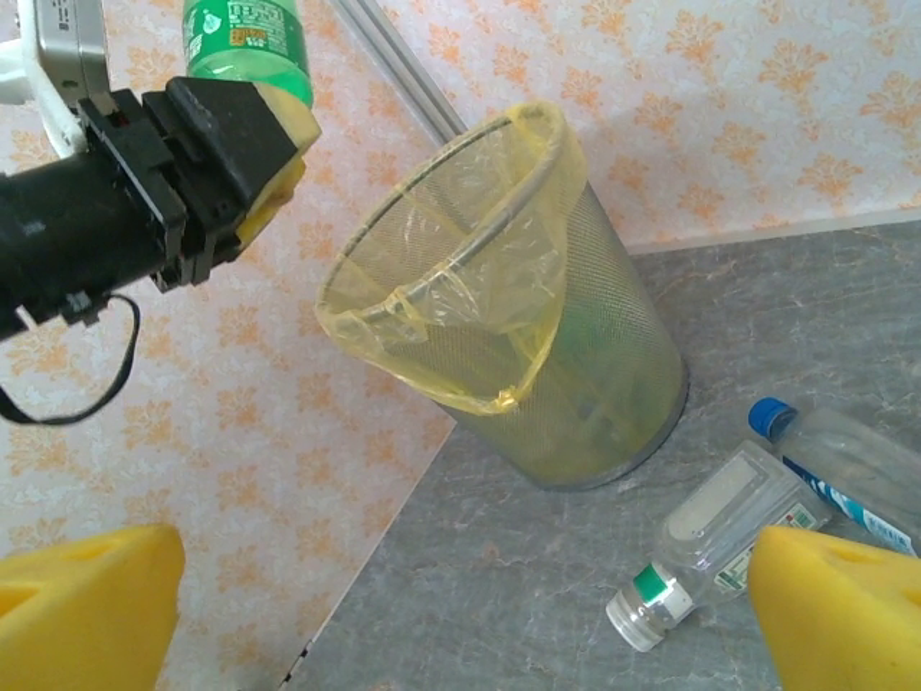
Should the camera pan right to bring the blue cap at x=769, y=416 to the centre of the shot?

Yes

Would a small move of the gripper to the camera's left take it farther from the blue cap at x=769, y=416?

Yes

